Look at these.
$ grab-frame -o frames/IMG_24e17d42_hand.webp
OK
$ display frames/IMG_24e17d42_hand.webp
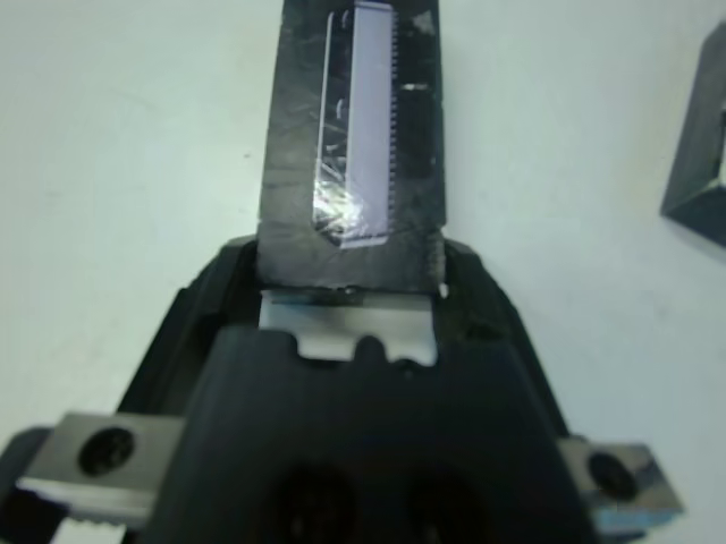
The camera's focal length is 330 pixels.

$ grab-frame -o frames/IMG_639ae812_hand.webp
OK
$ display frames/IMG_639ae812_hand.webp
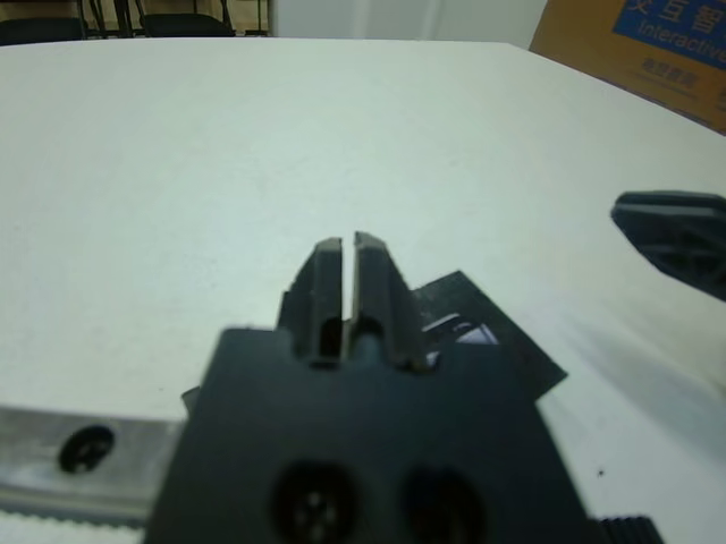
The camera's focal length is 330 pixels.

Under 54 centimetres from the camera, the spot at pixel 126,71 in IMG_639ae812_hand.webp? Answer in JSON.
{"estimate": true}
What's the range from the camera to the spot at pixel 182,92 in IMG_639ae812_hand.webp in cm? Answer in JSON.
{"estimate_cm": 31.5}
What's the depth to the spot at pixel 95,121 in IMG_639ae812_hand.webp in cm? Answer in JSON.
{"estimate_cm": 25.6}
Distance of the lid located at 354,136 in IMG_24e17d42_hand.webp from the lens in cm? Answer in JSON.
{"estimate_cm": 10.1}
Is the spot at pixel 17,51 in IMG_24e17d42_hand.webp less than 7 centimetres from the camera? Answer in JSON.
{"estimate": false}
